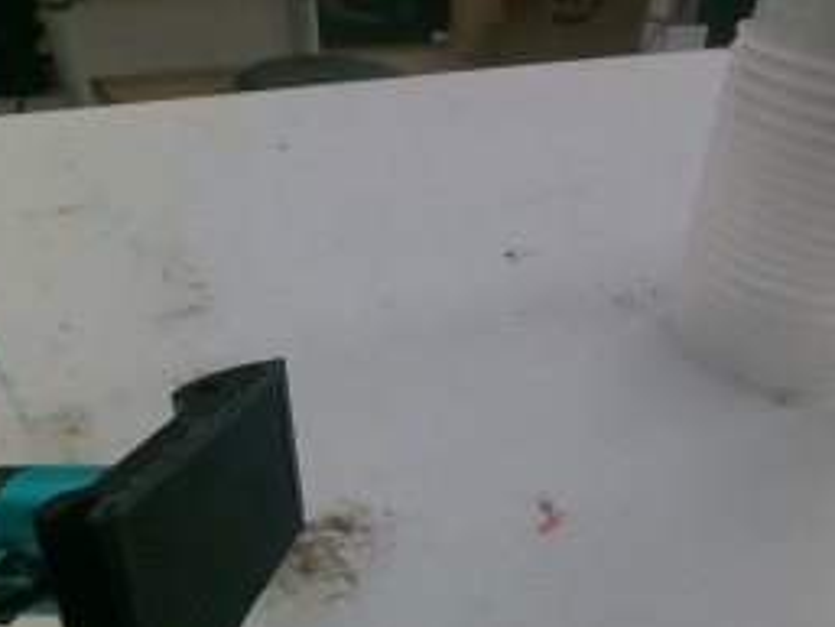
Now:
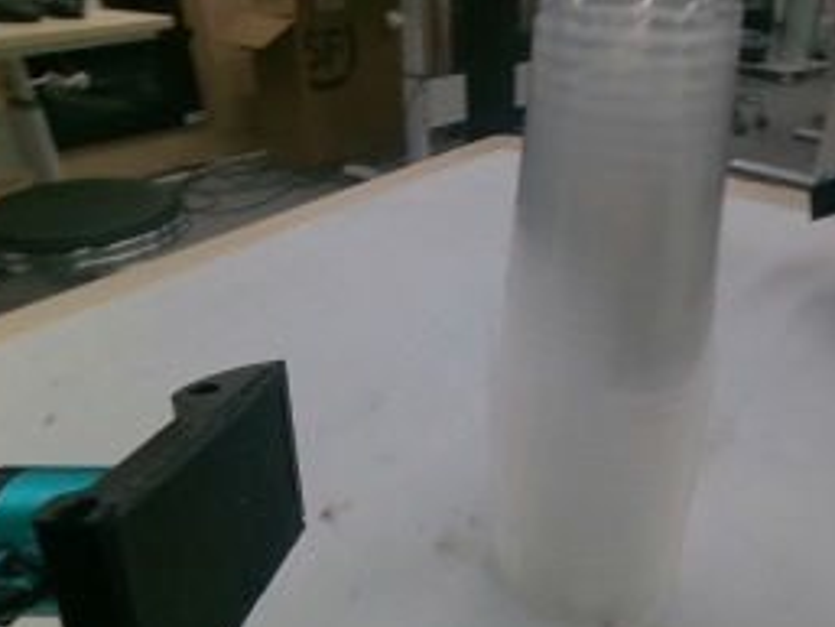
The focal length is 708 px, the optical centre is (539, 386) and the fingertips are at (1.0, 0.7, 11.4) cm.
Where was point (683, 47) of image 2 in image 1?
out of view
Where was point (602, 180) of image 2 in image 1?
out of view
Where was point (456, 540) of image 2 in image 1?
[635, 301]
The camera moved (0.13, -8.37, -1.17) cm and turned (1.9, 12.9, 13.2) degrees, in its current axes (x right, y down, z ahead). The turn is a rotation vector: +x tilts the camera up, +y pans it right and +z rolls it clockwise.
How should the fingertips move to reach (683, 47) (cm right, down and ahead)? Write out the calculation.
In image 1: out of view, so can't triangulate
Depth by eye ≈ 15.9 cm
Right of the camera = (x - centre x) * depth / focal length = (683 - 539) * 15.9 / 708 = 3.2 cm
Down from the camera = (y - centre y) * depth / focal length = (47 - 386) * 15.9 / 708 = -7.6 cm
From the fingertips = (right, down, depth) - fingertips = (3.2, -7.6, 15.9) - (1.0, 0.7, 11.4) = (2.2, -8.3, 4.5) cm
Is that point where the fingertips would close? no
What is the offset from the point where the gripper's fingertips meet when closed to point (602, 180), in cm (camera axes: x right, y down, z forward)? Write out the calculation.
In image 1: out of view, so can't triangulate
Depth by eye ≈ 17.2 cm
Right of the camera = (x - centre x) * depth / focal length = (602 - 539) * 17.2 / 708 = 1.5 cm
Down from the camera = (y - centre y) * depth / focal length = (180 - 386) * 17.2 / 708 = -5.0 cm
From the fingertips = (right, down, depth) - fingertips = (1.5, -5.0, 17.2) - (1.0, 0.7, 11.4) = (0.5, -5.7, 5.8) cm
Is that point where the fingertips would close? no
